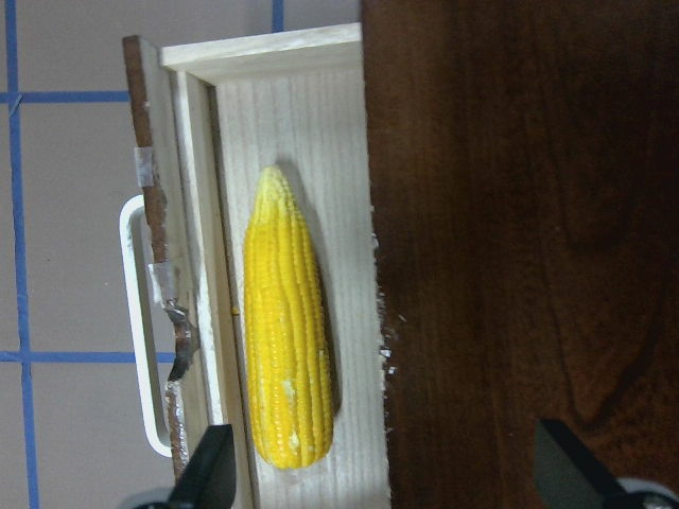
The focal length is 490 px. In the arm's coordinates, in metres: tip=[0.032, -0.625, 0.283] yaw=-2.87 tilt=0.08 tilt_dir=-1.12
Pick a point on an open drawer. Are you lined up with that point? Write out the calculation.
Open drawer: pixel (245, 139)
Where the gripper would land: (366, 329)
Offset right in the image ~ -0.078 m
Offset up in the image ~ 0.132 m
Image right, in the arm's axes = (cos(yaw), sin(yaw)) = (cos(-2.87), sin(-2.87)) = (-0.963, -0.268)
Image up, in the arm's axes = (-sin(yaw), cos(yaw)) = (0.268, -0.963)
Move = offset right * image right + offset up * image up = -0.078 * (-0.963, -0.268) + 0.132 * (0.268, -0.963) = (0.110, -0.106) m
New position = tip + move = (0.032, -0.625) + (0.110, -0.106) = (0.142, -0.731) m
Distance to move = sqrt(0.110**2 + (-0.106)**2) = 0.153 m
Lined up (within 0.02 m)? 0.153 >= 0.02, so no
